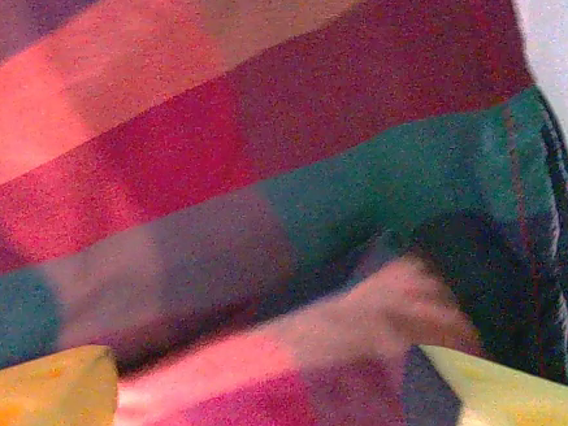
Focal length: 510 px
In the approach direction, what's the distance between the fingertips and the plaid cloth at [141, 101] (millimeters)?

86 mm

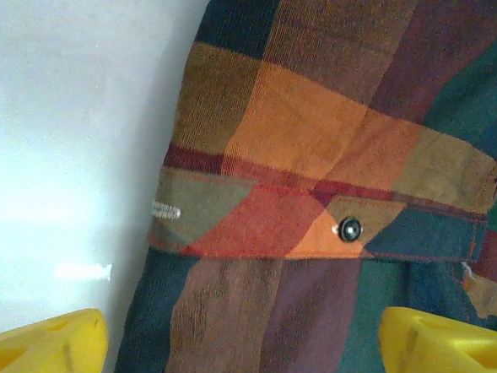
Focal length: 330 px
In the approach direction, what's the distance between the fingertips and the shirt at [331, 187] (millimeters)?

67 mm

